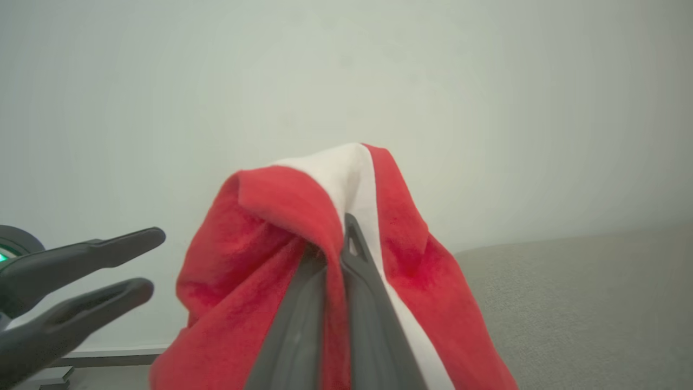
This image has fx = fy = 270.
(1) In this image, is point <555, 186> over 20 cm away from the camera? Answer yes or no.
Solution: Yes.
(2) depth of point <466, 52>
Solution: 49.0 cm.
(3) I need to know which of point <625, 292> and point <181, 97> is farther from the camera.
Solution: Point <181, 97>.
(4) What's the z-distance of point <188, 199> from the camera?
Solution: 58.2 cm.
(5) Camera distance of point <210, 181>?
Solution: 57.0 cm.
(6) What's the camera depth reading for point <249, 143>?
Solution: 54.5 cm.
(7) Calculate the distance from point <181, 97> to point <466, 52>.
Solution: 55.6 cm.
